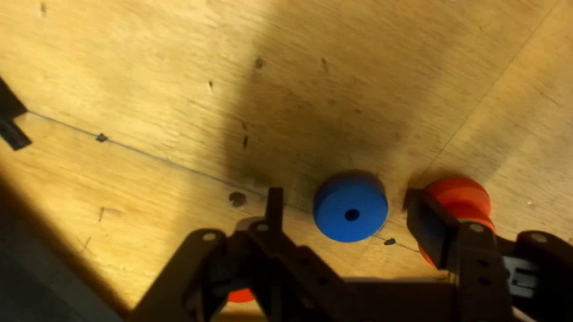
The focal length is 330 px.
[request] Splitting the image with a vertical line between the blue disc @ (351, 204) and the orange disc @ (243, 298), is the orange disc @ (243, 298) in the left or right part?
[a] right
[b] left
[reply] b
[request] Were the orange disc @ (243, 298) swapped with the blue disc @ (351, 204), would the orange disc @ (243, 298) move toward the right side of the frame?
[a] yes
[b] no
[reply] a
